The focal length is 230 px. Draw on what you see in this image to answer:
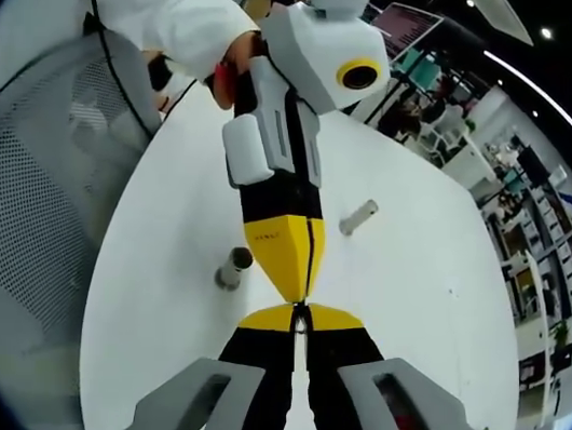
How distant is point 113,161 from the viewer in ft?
0.740

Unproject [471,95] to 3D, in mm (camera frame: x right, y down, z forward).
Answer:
(4278, -2697, 3459)

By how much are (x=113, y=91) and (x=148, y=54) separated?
544 millimetres

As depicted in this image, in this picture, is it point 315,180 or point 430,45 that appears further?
point 430,45

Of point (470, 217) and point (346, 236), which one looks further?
point (470, 217)

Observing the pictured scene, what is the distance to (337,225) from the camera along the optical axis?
1.099ft

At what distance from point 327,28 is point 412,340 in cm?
38.7

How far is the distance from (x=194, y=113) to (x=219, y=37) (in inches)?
9.27

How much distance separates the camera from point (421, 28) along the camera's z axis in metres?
0.399

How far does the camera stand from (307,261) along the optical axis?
111mm

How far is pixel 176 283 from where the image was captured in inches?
7.88

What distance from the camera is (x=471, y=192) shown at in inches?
108.61

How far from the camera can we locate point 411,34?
43.1cm

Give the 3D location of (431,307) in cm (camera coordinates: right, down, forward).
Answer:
(25.8, 16.9, 32.9)

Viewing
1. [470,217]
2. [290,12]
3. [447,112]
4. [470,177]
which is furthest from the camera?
[470,177]

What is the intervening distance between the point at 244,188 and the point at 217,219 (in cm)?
16.3

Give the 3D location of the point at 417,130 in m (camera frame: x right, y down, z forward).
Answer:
(1.334, -0.850, 1.952)

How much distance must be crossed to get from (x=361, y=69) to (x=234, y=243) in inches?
8.22

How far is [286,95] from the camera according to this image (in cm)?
13.8

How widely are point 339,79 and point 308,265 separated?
108 millimetres

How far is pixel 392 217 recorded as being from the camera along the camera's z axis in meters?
0.411

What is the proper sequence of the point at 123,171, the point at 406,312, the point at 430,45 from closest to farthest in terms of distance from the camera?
the point at 123,171 → the point at 406,312 → the point at 430,45

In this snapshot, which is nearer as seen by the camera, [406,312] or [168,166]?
[168,166]
